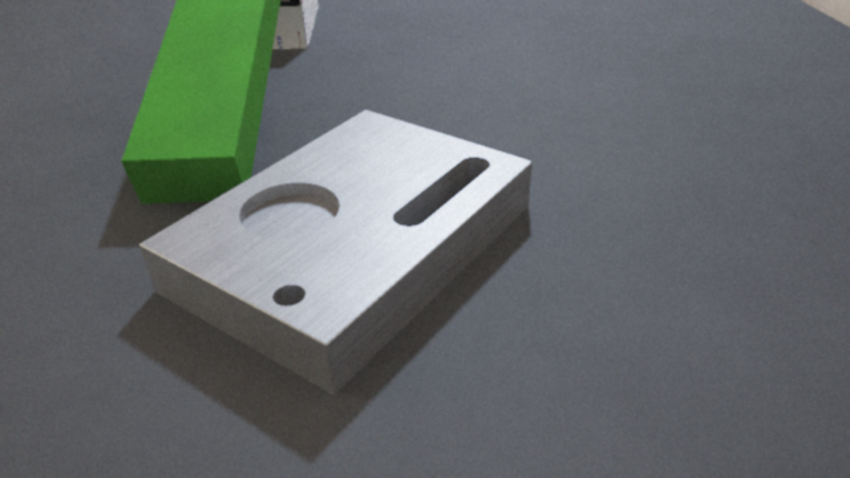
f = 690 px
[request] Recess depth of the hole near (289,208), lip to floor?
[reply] About 7 millimetres.
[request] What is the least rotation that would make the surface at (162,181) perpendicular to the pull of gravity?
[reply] About 76 deg.
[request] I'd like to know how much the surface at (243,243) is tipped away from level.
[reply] About 0 deg.
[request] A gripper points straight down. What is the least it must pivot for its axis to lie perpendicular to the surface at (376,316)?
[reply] About 90 deg.
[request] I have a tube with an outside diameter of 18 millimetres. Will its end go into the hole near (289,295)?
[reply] No.
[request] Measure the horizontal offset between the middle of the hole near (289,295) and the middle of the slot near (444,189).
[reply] About 96 millimetres.
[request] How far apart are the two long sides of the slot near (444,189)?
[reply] About 15 millimetres.
